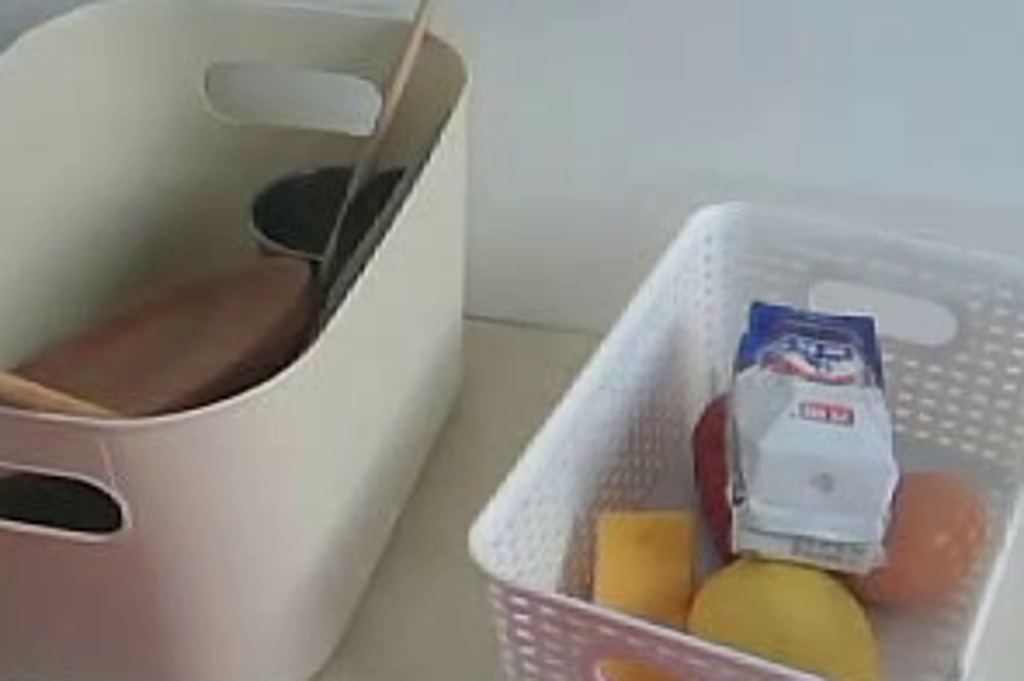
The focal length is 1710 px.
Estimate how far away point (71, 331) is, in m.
0.692
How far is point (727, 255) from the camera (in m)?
0.646
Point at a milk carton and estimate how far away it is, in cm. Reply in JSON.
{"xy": [813, 429], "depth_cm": 53.3}
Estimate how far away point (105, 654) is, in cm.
55.4
